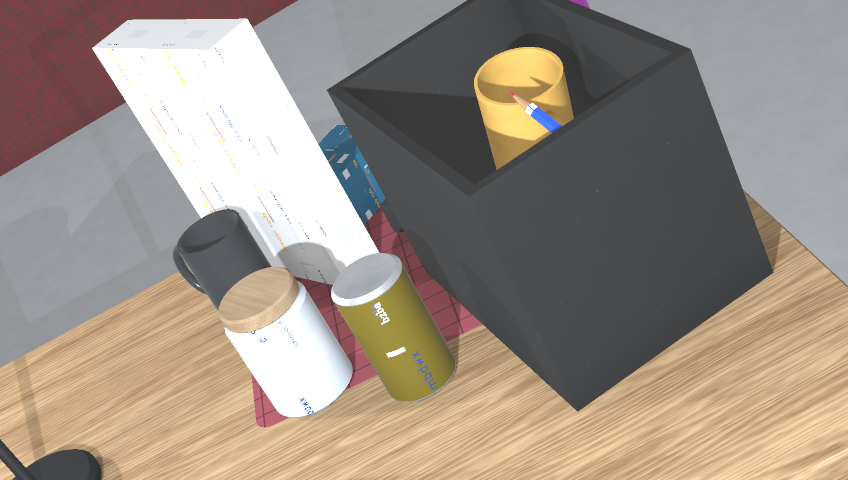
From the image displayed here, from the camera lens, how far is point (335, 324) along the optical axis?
1307mm

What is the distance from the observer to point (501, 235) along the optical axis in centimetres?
96.9

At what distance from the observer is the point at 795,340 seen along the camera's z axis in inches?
40.07

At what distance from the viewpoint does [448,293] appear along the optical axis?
1.27m

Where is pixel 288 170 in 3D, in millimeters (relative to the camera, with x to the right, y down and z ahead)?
(-130, -67, 1278)

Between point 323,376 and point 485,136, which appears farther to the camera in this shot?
point 485,136

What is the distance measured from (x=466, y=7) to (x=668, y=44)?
27.0cm

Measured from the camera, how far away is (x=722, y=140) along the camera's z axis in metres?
1.02

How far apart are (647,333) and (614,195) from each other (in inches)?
5.06

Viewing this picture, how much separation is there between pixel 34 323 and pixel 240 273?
243.6 cm

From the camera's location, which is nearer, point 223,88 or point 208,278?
point 223,88

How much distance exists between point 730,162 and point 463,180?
219 mm

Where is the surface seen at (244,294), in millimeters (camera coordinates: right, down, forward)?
(-159, 48, 1179)

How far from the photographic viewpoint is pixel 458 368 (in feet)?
3.83

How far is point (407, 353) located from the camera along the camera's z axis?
1.12 meters

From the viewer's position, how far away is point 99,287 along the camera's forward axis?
3.61 m

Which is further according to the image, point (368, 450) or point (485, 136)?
point (485, 136)
